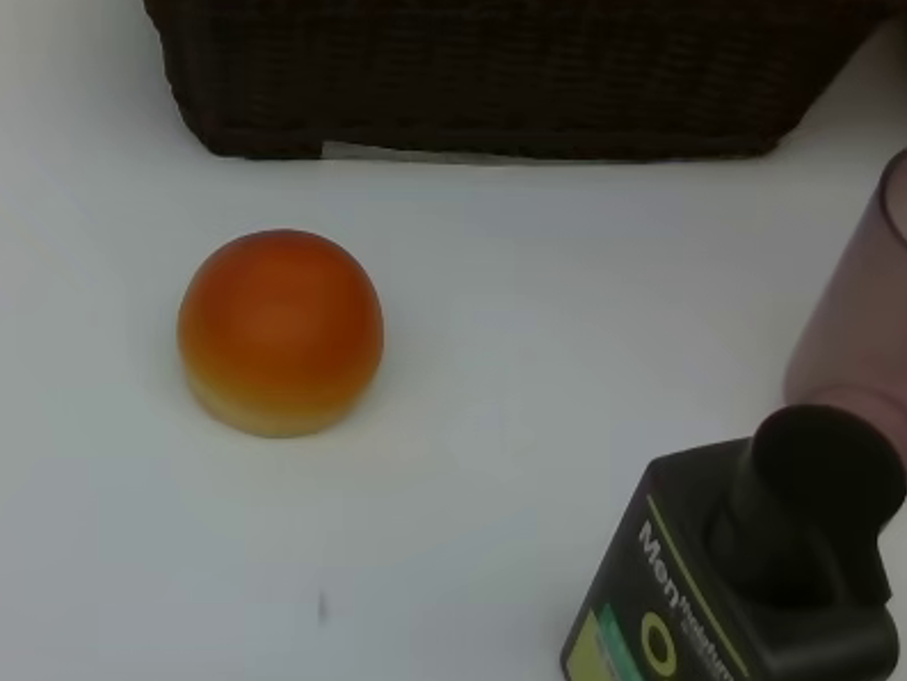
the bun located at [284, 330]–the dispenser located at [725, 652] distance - 16.6 centimetres
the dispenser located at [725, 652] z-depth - 31.0 centimetres
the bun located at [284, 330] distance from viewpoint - 42.0 centimetres
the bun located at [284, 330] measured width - 6.4 centimetres
